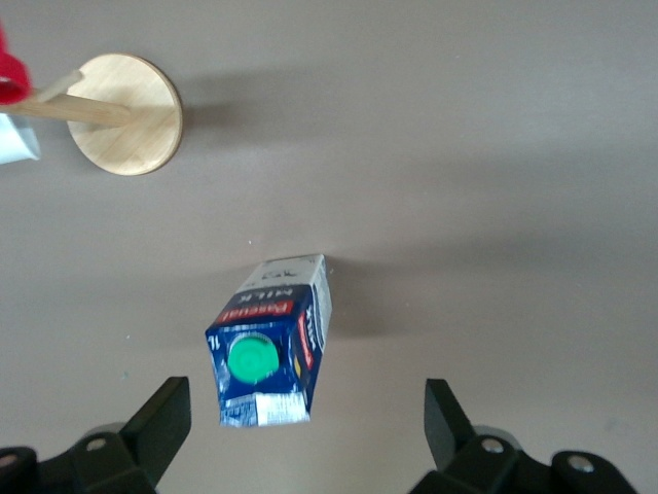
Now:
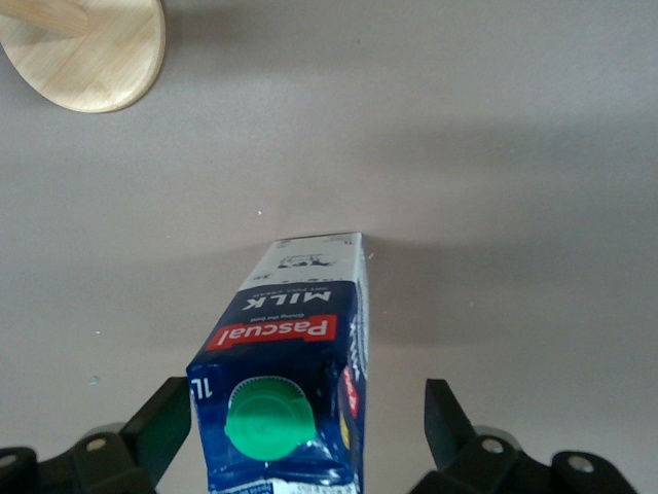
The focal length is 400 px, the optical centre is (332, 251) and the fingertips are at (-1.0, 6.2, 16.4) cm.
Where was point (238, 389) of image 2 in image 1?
[235, 342]
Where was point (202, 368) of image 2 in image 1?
[214, 330]
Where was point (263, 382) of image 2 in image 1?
[249, 338]
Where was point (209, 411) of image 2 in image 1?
[218, 355]
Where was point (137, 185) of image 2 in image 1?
[160, 225]
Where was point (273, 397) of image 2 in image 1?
[254, 345]
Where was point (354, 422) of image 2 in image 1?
[308, 370]
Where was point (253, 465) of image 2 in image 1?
[244, 387]
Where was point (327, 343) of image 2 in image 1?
[286, 316]
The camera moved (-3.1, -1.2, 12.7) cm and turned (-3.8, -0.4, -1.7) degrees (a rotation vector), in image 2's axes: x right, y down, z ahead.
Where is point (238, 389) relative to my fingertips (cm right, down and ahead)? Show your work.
Same point in image 1: (235, 342)
Lens distortion: small
With the camera's turn undone = (235, 342) rotated by (3.8, 0.4, 1.7) degrees = (237, 312)
Shift in y = 312 - 389 = -77 px
Pixels from centre = 312 - 251 = 61 px
Depth = (focal length · move down - pixels from centre · move ahead) / shift = (400 · (-1.2) - 61 · 12.7) / (-77) = (-480 - 774.7) / (-77) = -1254.7 / (-77) = 16.3 cm
Right of the camera = (x - centre x) · depth / focal length = (238 - 332) · 16.3 / 400 = -3.8 cm
Down from the camera = (y - centre y) · depth / focal length = (389 - 251) · 16.3 / 400 = 5.6 cm
From the fingertips = (right, down, depth) - fingertips = (-3.8, 5.6, 16.3) - (-1.0, 6.2, 16.4) = (-2.8, -0.6, -0.1) cm
Between the fingers? maybe
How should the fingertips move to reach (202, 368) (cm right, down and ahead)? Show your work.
Same point in image 1: (214, 330)
Lens distortion: small
With the camera's turn undone = (214, 330) rotated by (3.8, 0.4, 1.7) degrees = (216, 299)
Shift in y = 299 - 368 = -69 px
Pixels from centre = 299 - 251 = 48 px
Depth = (focal length · move down - pixels from centre · move ahead) / shift = (400 · (-1.2) - 48 · 12.7) / (-69) = (-480 - 609.6) / (-69) = -1089.6 / (-69) = 15.8 cm
Right of the camera = (x - centre x) · depth / focal length = (202 - 332) · 15.8 / 400 = -5.1 cm
Down from the camera = (y - centre y) · depth / focal length = (368 - 251) · 15.8 / 400 = 4.6 cm
From the fingertips = (right, down, depth) - fingertips = (-5.1, 4.6, 15.8) - (-1.0, 6.2, 16.4) = (-4.1, -1.6, -0.6) cm
Between the fingers? maybe
